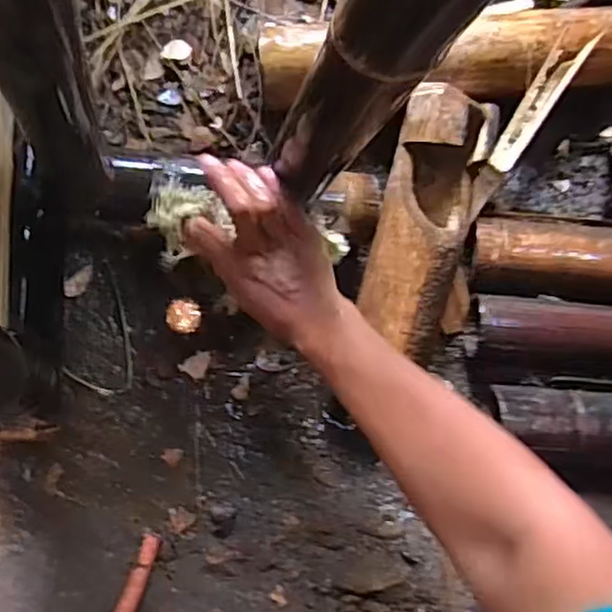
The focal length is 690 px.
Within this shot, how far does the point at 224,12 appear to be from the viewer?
28.86 inches

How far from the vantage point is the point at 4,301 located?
21.24 inches

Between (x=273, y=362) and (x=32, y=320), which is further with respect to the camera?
(x=273, y=362)

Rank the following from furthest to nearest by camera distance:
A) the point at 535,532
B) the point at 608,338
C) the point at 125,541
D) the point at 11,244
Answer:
the point at 608,338 > the point at 125,541 > the point at 11,244 > the point at 535,532

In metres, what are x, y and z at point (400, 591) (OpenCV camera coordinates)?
(0.089, 0.272, 0.654)

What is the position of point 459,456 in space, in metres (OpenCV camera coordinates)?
(0.095, 0.095, 0.437)

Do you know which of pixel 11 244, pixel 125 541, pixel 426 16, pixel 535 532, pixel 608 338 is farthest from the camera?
pixel 608 338

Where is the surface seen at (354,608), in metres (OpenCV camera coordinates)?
(0.045, 0.290, 0.652)

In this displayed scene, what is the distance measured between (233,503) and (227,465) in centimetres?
3.7

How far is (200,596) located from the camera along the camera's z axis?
634 mm

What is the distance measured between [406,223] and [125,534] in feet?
1.29

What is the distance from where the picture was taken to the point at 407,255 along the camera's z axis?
0.64 meters

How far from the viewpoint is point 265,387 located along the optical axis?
2.245 ft

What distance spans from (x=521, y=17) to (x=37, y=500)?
65.4 centimetres

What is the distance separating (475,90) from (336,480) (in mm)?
405

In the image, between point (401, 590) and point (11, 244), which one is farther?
point (401, 590)

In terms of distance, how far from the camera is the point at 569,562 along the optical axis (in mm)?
373

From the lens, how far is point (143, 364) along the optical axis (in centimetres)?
66.4

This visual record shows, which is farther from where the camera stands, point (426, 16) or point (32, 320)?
point (32, 320)

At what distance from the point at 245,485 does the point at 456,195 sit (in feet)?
1.14

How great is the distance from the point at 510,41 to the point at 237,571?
564mm

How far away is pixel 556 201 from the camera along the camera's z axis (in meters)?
0.75

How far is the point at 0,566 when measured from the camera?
606 mm
